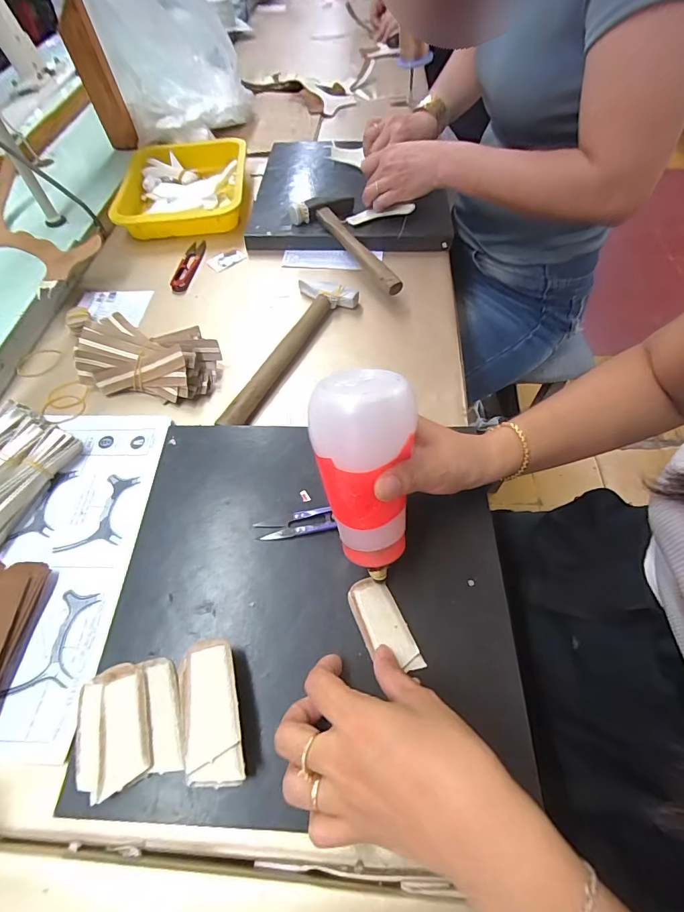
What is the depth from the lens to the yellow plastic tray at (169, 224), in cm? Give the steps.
Edge pixels: (108, 209), (246, 197)
Physical size parallel to the image plane ≈ 23.1 cm
Size in the image = √((246 - 108)² + (209 - 197)²) = 139 px
Focal length ≈ 410 px
Distance = focal length · physical size / size in the image = 410 · 23.1 / 139 = 68.1 cm
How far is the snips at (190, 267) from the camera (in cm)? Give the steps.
Edge pixels: (201, 240), (175, 293)
Physical size parallel to the image plane ≈ 8.6 cm
Size in the image = √((201 - 175)² + (293 - 240)²) = 59 px
Distance = focal length · physical size / size in the image = 410 · 8.6 / 59 = 59.8 cm
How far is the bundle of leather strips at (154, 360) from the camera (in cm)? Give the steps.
Edge pixels: (73, 350), (221, 368)
Physical size parallel to the image plane ≈ 16.9 cm
Size in the image = √((221 - 73)² + (368 - 350)²) = 149 px
Distance = focal length · physical size / size in the image = 410 · 16.9 / 149 = 46.5 cm
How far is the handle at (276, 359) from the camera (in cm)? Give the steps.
Edge pixels: (330, 301), (229, 426)
Physical size parallel to the image plane ≈ 18.6 cm
Size in the image = √((330 - 229)² + (426 - 301)²) = 161 px
Distance = focal length · physical size / size in the image = 410 · 18.6 / 161 = 47.4 cm
